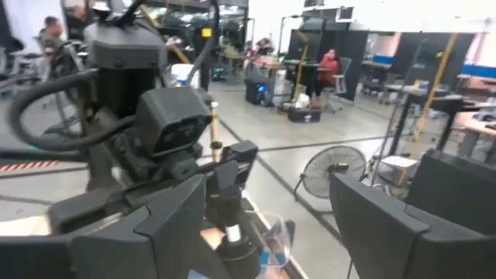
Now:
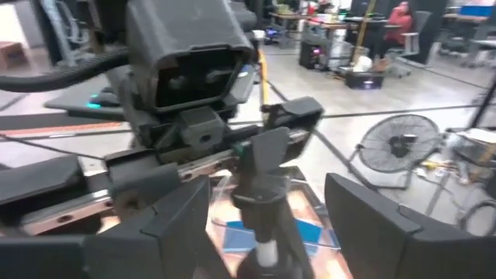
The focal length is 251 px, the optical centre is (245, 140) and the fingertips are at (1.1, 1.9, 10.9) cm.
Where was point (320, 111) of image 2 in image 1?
[257, 149]
